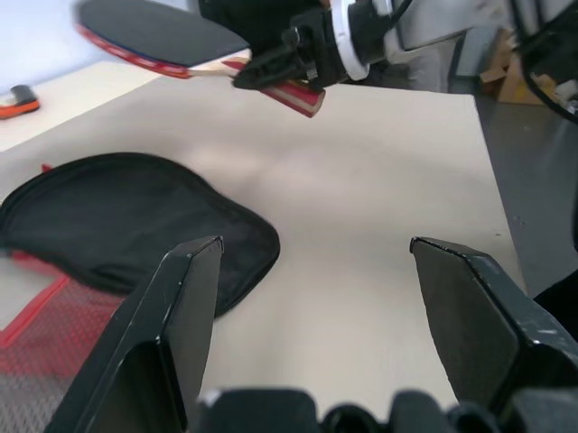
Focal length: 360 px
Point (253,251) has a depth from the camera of 29.0 cm.
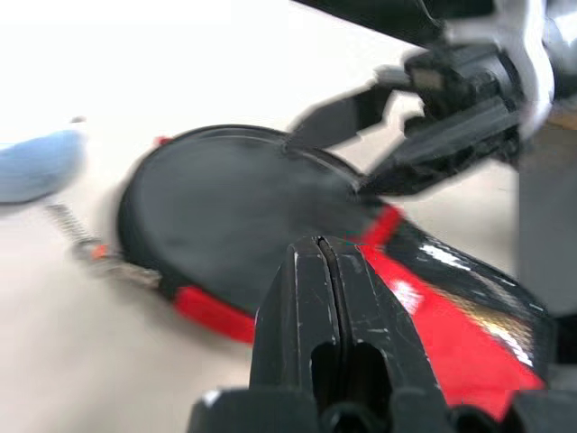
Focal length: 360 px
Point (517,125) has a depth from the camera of 17.2 cm.
